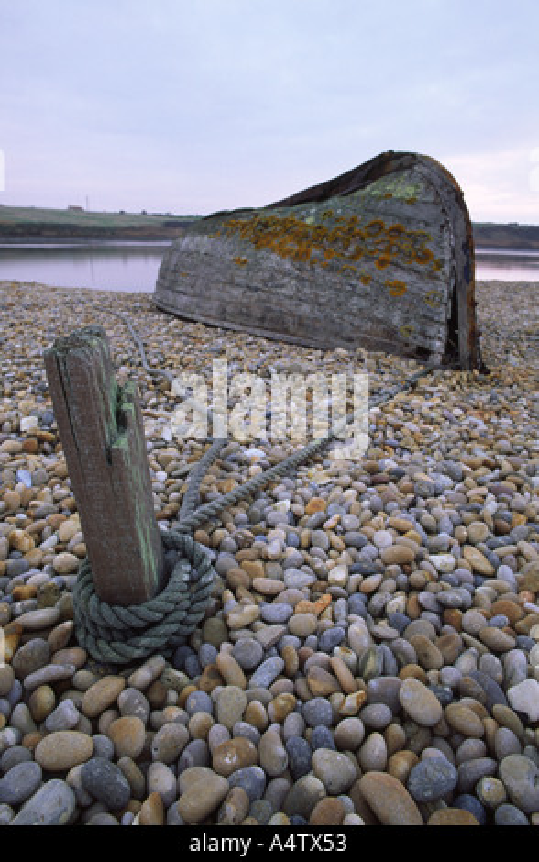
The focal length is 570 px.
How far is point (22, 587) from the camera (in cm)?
91.0
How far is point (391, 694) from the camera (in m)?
0.78
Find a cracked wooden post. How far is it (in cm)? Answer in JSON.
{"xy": [107, 466], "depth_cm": 76.7}
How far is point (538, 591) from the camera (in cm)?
93.8
